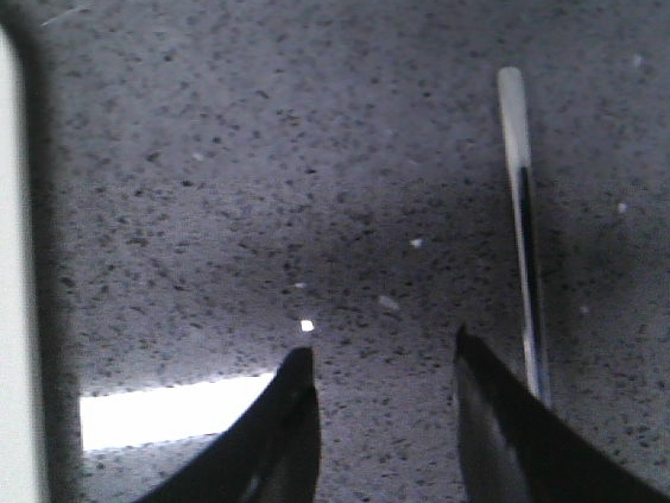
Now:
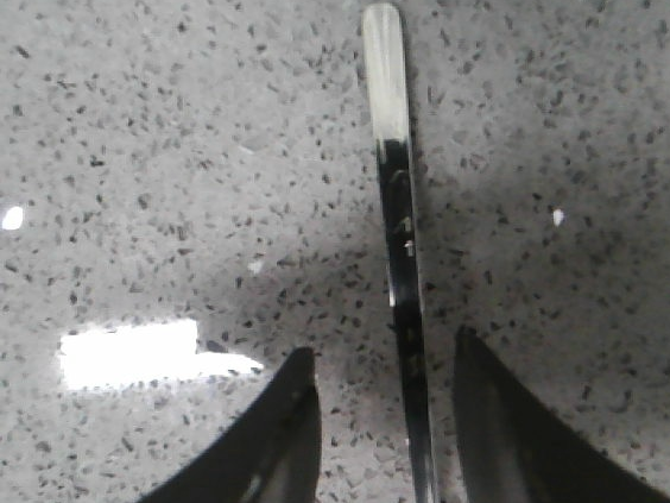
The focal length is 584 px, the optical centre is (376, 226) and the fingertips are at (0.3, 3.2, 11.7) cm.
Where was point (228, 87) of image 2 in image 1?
[404, 119]
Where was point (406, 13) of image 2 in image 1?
[524, 73]
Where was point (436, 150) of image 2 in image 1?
[542, 162]
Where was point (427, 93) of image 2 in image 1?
[536, 125]
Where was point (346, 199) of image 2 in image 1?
[480, 195]
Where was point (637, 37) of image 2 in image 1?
out of view
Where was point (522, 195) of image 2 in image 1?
[599, 193]
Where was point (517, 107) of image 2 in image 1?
[595, 135]
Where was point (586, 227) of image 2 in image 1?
[641, 215]
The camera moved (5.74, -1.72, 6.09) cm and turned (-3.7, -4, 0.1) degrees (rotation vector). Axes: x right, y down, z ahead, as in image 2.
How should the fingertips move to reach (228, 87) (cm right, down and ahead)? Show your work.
Same point in image 1: (404, 119)
Lens distortion: small
Corrected for the turn = (404, 119) rotated by (3.7, 4, -0.1) degrees = (446, 79)
Parallax in x = 446 - 228 = 218 px
Pixels from centre = 446 - 376 = 70 px
Depth = (focal length * move right - pixels from centre * move ahead) / parallax = (584 * 5.74 - 70 * 6.09) / 218 = (3352.16 - 426.3) / 218 = 2925.86 / 218 = 13.4 cm
Right of the camera = (x - centre x) * depth / focal length = (228 - 376) * 13.4 / 584 = -3.4 cm
Down from the camera = (y - centre y) * depth / focal length = (87 - 226) * 13.4 / 584 = -3.2 cm
From the fingertips = (right, down, depth) - fingertips = (-3.4, -3.2, 13.4) - (0.3, 3.2, 11.7) = (-3.7, -6.4, 1.7) cm
Would the fingertips close on that exact spot? no
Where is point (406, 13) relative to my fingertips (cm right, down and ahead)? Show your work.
Same point in image 1: (524, 73)
Lens distortion: small
Corrected for the turn = (524, 73) rotated by (3.7, 4, -0.1) degrees = (571, 28)
Parallax in x = 571 - 406 = 165 px
Pixels from centre = 571 - 376 = 195 px
Depth = (focal length * move right - pixels from centre * move ahead) / parallax = (584 * 5.74 - 195 * 6.09) / 165 = (3352.16 - 1187.55) / 165 = 2164.61 / 165 = 13.1 cm
Right of the camera = (x - centre x) * depth / focal length = (406 - 376) * 13.1 / 584 = 0.7 cm
Down from the camera = (y - centre y) * depth / focal length = (13 - 226) * 13.1 / 584 = -4.8 cm
From the fingertips = (right, down, depth) - fingertips = (0.7, -4.8, 13.1) - (0.3, 3.2, 11.7) = (0.4, -8.0, 1.4) cm
Would the fingertips close on that exact spot? no
